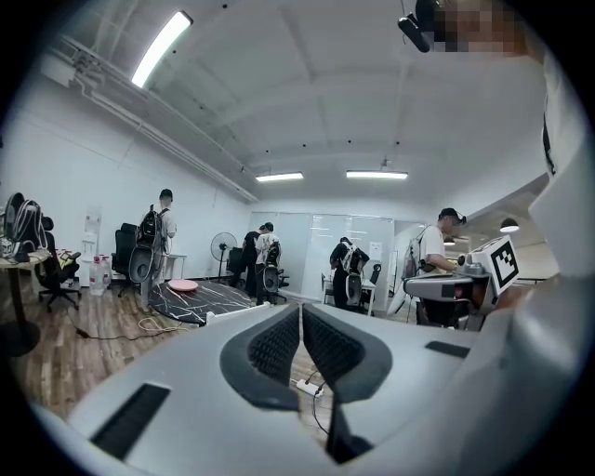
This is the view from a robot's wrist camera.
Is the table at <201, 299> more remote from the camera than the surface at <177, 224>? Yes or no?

No

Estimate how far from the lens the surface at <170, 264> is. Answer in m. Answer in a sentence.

The surface at <170, 264> has a depth from the camera of 2.415 m.

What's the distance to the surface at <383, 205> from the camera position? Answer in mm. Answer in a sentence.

In this image, the depth of the surface at <383, 205> is roughly 3349 mm.

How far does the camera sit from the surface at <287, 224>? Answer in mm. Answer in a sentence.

The depth of the surface at <287, 224> is 4072 mm.

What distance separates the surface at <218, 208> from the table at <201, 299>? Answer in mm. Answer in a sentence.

The distance of the surface at <218, 208> from the table at <201, 299> is about 3399 mm.

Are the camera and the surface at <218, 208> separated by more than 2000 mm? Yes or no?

Yes

